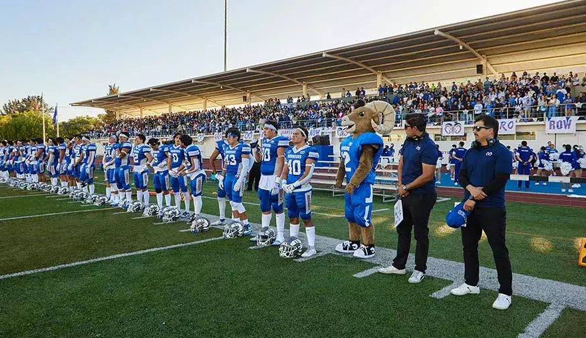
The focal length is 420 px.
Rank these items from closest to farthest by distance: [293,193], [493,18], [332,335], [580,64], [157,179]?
1. [332,335]
2. [293,193]
3. [157,179]
4. [493,18]
5. [580,64]

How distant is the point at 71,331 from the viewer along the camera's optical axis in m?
4.16

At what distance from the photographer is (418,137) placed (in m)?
5.64

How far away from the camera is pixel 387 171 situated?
1495 cm

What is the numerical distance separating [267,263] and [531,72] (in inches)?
1186

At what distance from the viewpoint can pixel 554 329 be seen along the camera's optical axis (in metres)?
4.23

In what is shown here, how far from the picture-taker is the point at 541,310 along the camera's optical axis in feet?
15.5

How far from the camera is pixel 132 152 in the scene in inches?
466

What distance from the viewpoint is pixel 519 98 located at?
23.8 m

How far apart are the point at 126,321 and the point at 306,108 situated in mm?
33249

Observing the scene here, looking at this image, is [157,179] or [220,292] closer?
[220,292]

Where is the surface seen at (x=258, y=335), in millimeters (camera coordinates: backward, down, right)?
(-4067, 1609, -337)

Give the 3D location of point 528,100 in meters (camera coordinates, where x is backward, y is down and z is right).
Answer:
(-22.69, -3.77, 12.81)

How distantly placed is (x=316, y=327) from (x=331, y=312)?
42 centimetres

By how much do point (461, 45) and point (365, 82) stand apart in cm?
1072

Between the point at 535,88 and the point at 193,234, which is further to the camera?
the point at 535,88

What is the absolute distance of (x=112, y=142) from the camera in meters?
13.3

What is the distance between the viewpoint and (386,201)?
14.2m

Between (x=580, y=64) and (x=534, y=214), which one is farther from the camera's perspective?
(x=580, y=64)

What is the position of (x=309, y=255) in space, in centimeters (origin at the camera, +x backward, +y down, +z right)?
(-700, 143, 28)

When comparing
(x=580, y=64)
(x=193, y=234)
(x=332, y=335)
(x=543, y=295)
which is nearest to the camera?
(x=332, y=335)

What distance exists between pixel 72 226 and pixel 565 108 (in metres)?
23.0

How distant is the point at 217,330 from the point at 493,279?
3.77 m
